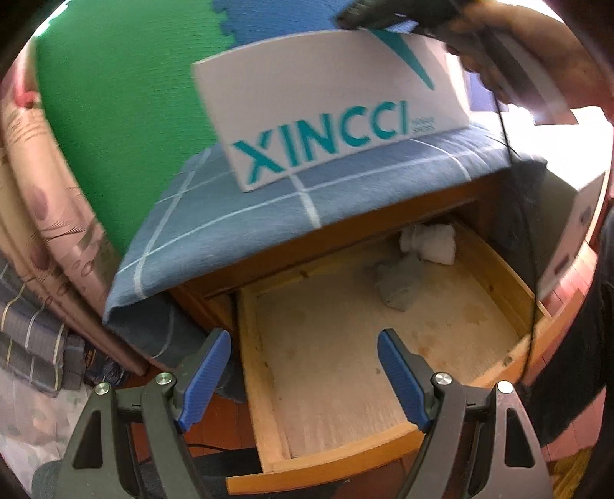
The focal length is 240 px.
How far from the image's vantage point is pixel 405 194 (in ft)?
0.47

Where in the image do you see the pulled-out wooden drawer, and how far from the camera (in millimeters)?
(253, 365), 253 millimeters

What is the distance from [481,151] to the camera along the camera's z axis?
15.0cm

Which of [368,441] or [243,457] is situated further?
[243,457]

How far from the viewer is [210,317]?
0.26m

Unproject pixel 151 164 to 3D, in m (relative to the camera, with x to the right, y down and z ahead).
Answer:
(-0.393, -0.260, 0.480)

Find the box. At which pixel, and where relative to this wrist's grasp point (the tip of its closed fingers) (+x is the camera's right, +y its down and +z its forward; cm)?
(326,115), offset (2.0, -15.5, 3.2)

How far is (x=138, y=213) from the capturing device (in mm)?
541

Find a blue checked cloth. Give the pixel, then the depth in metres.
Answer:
(238,230), 0.140 metres

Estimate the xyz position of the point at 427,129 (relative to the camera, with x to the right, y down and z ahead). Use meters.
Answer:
(0.133, -0.144, 0.194)

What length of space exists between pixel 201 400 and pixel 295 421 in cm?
22.7

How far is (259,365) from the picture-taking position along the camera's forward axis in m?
0.27

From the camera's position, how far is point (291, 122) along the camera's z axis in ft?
0.52

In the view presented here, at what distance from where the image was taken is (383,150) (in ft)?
0.60

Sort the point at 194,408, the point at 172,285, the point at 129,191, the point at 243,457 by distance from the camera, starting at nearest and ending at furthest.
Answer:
the point at 194,408 → the point at 172,285 → the point at 243,457 → the point at 129,191

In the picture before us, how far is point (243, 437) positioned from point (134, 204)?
679 mm

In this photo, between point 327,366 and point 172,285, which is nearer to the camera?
point 172,285

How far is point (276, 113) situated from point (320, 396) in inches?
11.94

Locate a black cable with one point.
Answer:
(529, 231)

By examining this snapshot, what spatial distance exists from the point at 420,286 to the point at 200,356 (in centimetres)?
33.6

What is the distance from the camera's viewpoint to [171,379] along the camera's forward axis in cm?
6.8
